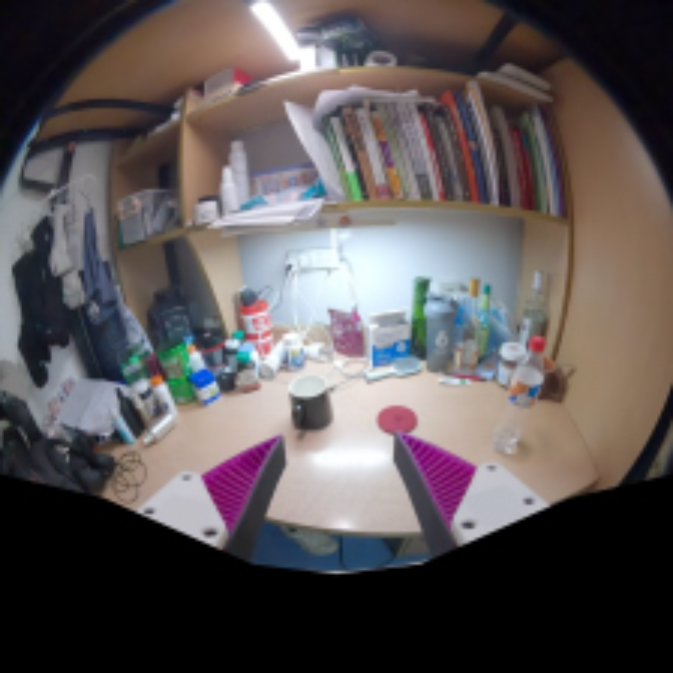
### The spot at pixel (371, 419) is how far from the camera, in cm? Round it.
Roughly 59 centimetres.

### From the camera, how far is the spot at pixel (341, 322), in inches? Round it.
Its depth is about 33 inches.

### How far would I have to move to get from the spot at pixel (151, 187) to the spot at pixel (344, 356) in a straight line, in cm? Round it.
About 104 centimetres.

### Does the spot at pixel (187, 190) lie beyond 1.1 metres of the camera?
no

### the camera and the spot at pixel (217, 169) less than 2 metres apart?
yes

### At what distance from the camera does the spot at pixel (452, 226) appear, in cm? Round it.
83 centimetres.

